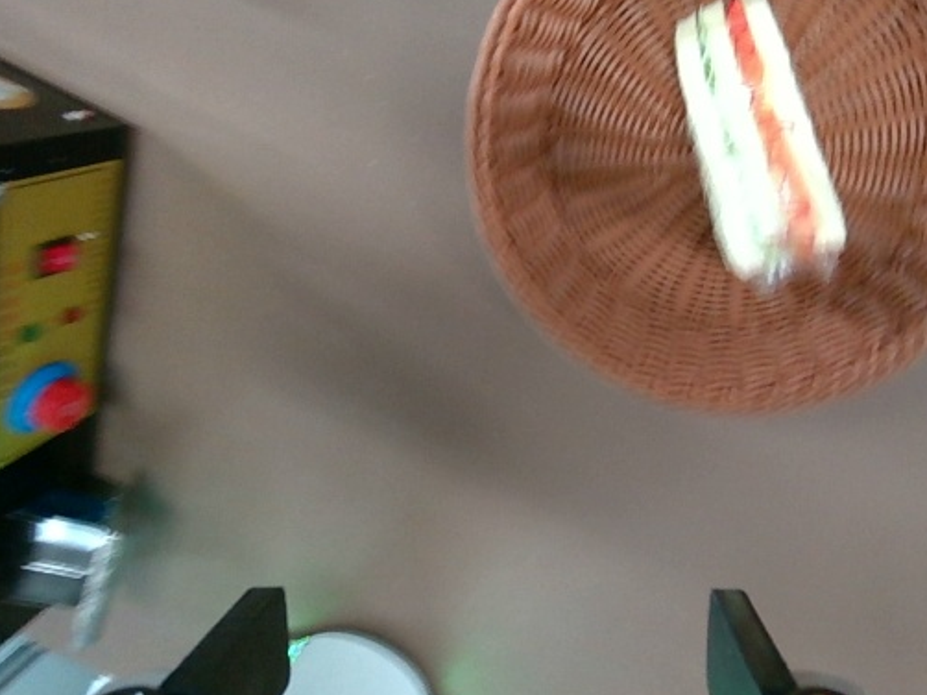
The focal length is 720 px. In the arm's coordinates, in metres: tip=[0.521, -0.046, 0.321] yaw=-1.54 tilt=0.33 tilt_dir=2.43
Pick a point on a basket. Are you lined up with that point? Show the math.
Basket: pixel (914, 17)
Going straight down, the gripper lands at: (647, 255)
Gap right in the image ≈ 0.132 m
Gap up in the image ≈ 0.131 m
Image right, in the arm's axes = (cos(yaw), sin(yaw)) = (cos(-1.54), sin(-1.54)) = (0.031, -1.000)
Image up, in the arm's axes = (-sin(yaw), cos(yaw)) = (1.000, 0.031)
Move = gap right · image right + gap up · image up = 0.132 · (0.031, -1.000) + 0.131 · (1.000, 0.031) = (0.135, -0.128) m
Goal = tip + move = (0.521, -0.046) + (0.135, -0.128) = (0.656, -0.174) m
Length of the move = √(0.135² + (-0.128)²) = 0.186 m
Lined up (within 0.02 m)? 0.186 ≥ 0.02, so no
